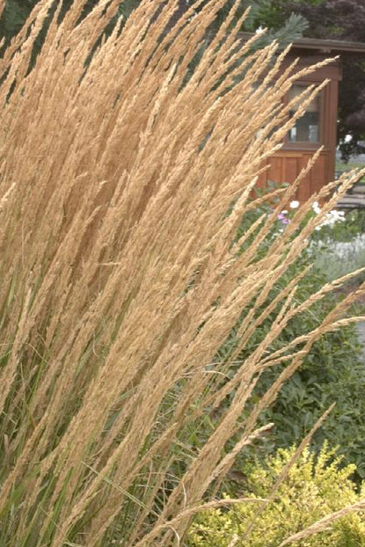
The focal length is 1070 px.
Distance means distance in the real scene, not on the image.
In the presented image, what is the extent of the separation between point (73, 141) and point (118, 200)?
0.13m

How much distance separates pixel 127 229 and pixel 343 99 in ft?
74.2

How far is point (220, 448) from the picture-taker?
181 cm

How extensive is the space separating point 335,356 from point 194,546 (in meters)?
1.89

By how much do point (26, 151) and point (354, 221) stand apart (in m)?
14.1

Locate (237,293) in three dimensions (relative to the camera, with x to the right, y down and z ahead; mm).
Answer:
(91, 33, 1760)

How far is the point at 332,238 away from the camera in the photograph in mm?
10910

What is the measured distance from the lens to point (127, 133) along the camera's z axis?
2.14 metres

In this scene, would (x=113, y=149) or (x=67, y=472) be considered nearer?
(x=67, y=472)

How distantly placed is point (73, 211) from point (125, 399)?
0.39 m

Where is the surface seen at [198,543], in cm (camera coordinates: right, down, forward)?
(4, 70, 277)

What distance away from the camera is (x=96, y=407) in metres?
1.55

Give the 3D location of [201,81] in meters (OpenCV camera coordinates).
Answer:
(0.04, -0.39, 2.16)

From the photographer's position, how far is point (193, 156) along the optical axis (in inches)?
88.3

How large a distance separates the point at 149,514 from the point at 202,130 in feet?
2.87

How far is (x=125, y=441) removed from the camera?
5.43ft

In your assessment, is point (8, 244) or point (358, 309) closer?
point (8, 244)

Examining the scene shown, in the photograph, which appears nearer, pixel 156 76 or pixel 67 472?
pixel 67 472

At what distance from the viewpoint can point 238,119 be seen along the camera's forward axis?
2116mm

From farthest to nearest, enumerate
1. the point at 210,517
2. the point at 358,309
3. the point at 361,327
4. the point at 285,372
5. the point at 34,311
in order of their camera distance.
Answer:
the point at 361,327, the point at 358,309, the point at 210,517, the point at 285,372, the point at 34,311

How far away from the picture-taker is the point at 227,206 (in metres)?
1.97

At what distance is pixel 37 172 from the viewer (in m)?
2.03

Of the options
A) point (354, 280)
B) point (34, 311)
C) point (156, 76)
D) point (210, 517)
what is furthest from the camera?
point (354, 280)
